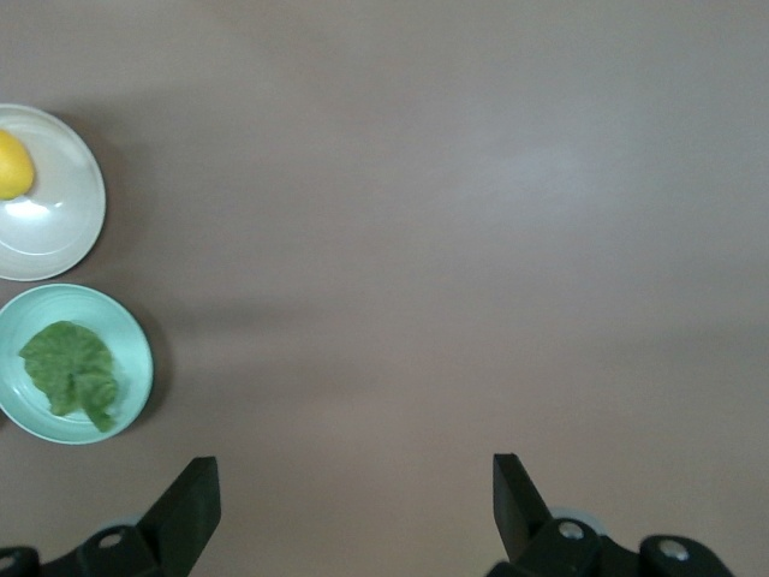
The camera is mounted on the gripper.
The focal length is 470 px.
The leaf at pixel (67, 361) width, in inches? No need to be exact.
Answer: My estimate is 3 in.
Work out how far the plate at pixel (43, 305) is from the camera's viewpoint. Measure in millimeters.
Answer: The camera is 550 mm from the plate at pixel (43, 305).
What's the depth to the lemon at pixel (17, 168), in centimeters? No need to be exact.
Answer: About 49 cm.
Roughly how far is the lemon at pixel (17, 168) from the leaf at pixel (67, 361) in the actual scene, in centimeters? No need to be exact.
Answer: Around 22 cm.
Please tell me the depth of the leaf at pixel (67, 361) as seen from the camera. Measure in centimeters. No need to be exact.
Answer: I'd say 55 cm.
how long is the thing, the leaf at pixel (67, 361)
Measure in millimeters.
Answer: That's around 142 mm.
